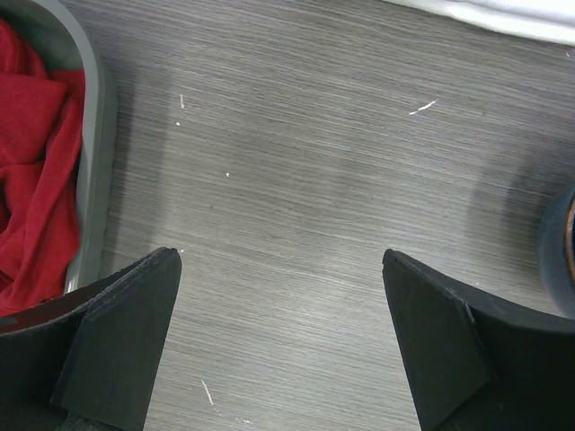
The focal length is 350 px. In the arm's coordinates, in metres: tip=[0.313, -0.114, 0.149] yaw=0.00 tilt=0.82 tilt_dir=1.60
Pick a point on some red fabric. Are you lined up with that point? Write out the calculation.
Red fabric: at (40, 102)
Spot straight below the gripper: (285, 230)
Gap right in the image ≈ -0.160 m
Gap up in the image ≈ 0.088 m
Image right, in the arm's axes = (cos(yaw), sin(yaw)) = (cos(0.00), sin(0.00)) = (1.000, 0.000)
Image up, in the arm's axes = (-sin(yaw), cos(yaw)) = (0.000, 1.000)
Move = gap right · image right + gap up · image up = -0.160 · (1.000, 0.000) + 0.088 · (0.000, 1.000) = (-0.160, 0.088) m
New position = tip + move = (0.313, -0.114) + (-0.160, 0.088) = (0.153, -0.026) m
Distance to move = √((-0.160)² + 0.088²) = 0.183 m
Lined up (within 0.02 m)? 0.183 ≥ 0.02, so no
